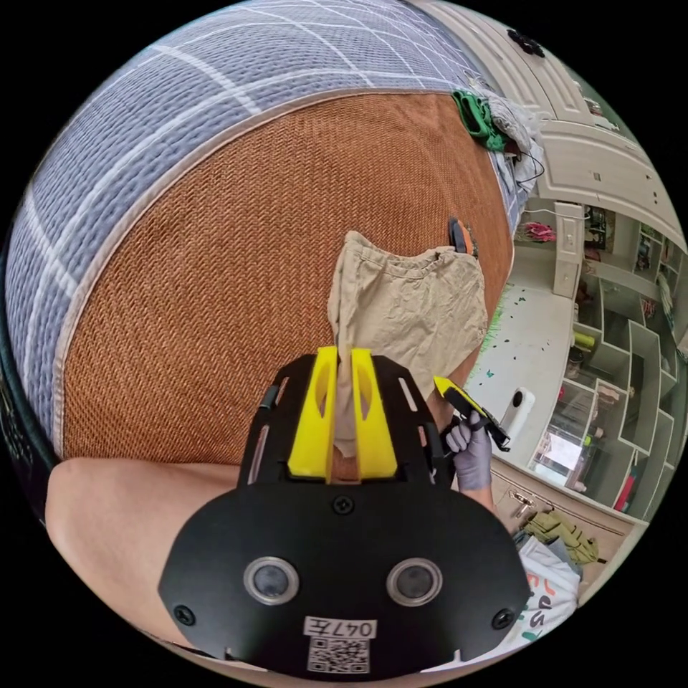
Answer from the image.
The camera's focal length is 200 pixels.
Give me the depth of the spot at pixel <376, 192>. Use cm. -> 22.7
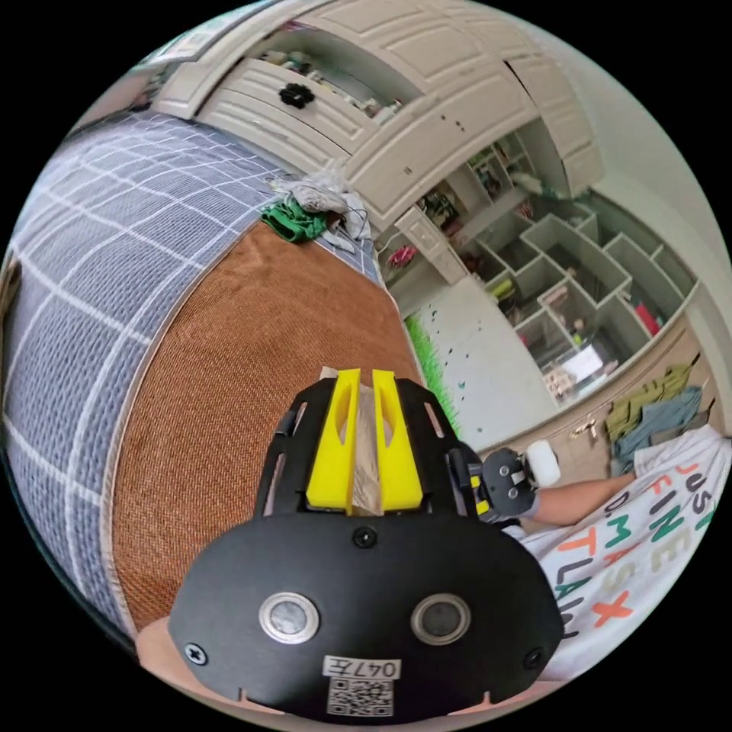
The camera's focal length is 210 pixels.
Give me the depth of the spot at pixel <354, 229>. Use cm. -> 129.8
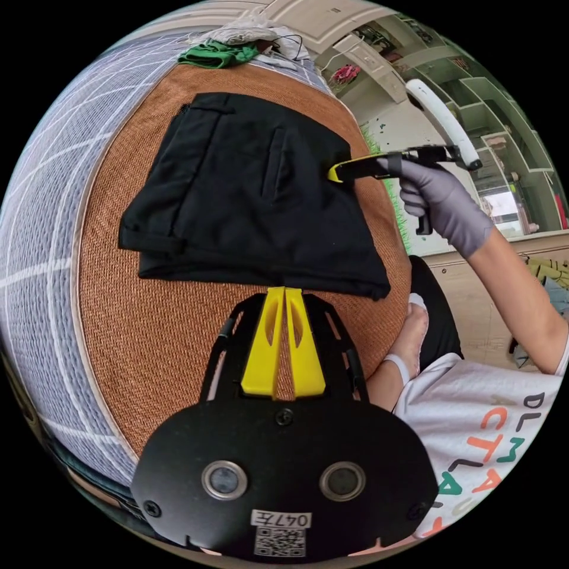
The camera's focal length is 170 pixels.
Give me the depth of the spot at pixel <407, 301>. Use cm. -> 45.5
